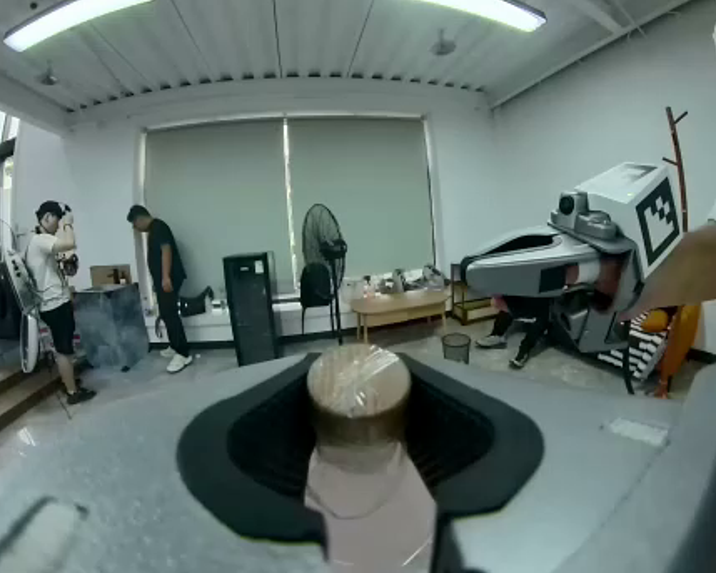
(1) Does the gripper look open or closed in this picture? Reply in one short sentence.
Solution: I can't clearly tell whether the gripper is open or closed, because its jaws aren't plain to see.
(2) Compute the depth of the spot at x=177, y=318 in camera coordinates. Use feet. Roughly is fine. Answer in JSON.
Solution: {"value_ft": 7}
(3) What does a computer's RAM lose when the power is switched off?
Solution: The data stored in it
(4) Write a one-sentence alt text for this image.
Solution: A wide-angle view of a white room with two people standing on the left, a tall fan near covered windows, and grey and white equipment on the right.
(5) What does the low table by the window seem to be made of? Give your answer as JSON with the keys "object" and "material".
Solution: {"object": "low table", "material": "wood"}
